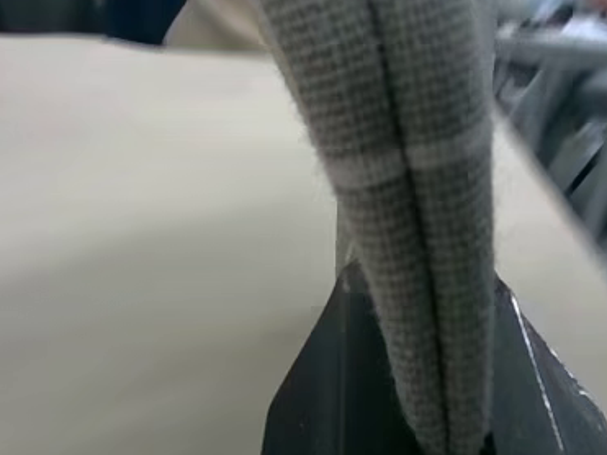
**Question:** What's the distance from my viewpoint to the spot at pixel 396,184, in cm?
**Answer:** 5.8

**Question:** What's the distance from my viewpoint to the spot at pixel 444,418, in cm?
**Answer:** 5.9

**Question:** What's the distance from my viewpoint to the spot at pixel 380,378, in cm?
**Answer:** 6.3

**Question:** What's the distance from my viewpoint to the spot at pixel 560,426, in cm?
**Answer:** 5.9

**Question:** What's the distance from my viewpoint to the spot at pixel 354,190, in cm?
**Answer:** 6.0

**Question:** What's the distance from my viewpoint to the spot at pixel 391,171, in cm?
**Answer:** 5.8

